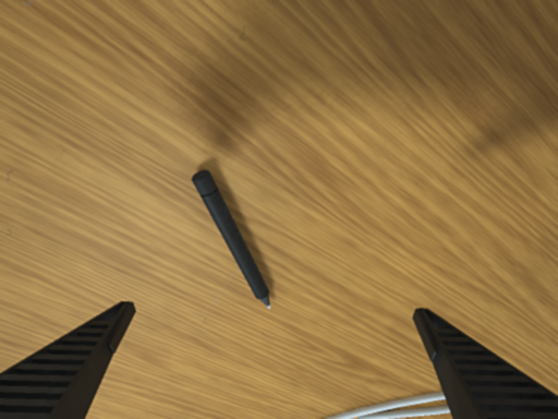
need to line the fingers up with the pen, which way, left or right?
Answer: It's left for the pen.
Where along the depth axis is the spot at pixel [420, 276], counting from the camera?
Answer: 19.0 cm or so.
What is the Euclidean distance from the gripper fingertips to the spot at pixel [195, 4]?
Answer: My estimate: 11.8 cm.
Tell me which way, left or right, the TCP should go for the spot at pixel [420, 276].
Answer: Right, I think.
